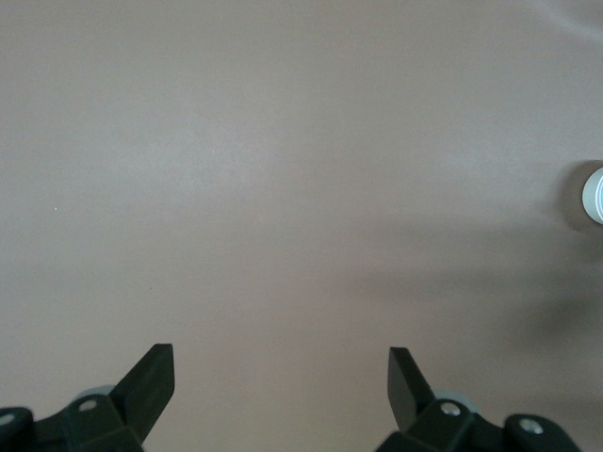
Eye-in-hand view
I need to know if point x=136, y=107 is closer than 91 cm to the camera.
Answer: Yep.
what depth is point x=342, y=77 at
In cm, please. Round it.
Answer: 58 cm.
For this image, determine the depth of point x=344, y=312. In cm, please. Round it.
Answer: 61 cm.
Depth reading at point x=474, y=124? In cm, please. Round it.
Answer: 58 cm.
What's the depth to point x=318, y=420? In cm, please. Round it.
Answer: 63 cm.
